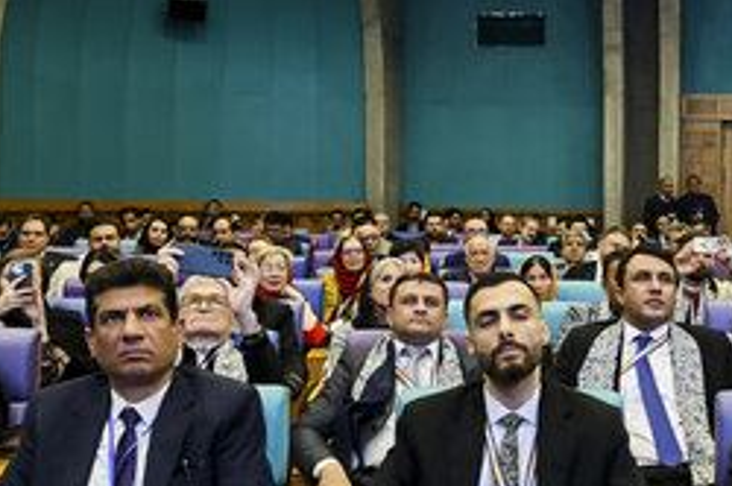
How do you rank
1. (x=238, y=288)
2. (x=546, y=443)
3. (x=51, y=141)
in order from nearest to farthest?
(x=546, y=443), (x=238, y=288), (x=51, y=141)

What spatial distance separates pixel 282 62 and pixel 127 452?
472 inches

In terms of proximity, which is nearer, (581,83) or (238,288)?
(238,288)

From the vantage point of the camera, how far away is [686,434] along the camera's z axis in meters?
3.43

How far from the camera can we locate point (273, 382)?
412 centimetres

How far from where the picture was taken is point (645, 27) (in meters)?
13.8

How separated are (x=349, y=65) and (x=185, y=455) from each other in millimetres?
11985

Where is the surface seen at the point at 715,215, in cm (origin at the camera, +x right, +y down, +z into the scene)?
(361, -31, 1218)

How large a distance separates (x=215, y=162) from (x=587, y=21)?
4563 millimetres

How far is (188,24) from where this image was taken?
46.2 feet

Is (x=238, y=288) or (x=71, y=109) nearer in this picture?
(x=238, y=288)

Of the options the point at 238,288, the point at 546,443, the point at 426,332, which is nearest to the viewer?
the point at 546,443

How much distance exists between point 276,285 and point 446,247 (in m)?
4.45

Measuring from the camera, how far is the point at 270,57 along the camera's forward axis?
14.3m

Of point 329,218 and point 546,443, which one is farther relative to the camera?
point 329,218

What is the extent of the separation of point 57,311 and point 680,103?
10390 millimetres

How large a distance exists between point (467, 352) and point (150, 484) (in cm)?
142

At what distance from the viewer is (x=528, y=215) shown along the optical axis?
14.2 m

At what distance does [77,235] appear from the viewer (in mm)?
12200

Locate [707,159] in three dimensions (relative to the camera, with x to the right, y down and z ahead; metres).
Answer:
(3.93, -0.99, 13.66)

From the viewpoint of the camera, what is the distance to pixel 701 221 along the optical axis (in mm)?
11123

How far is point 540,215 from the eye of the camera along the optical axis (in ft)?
46.8

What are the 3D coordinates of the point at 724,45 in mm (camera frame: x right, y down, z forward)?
(4111, -2293, 13659)
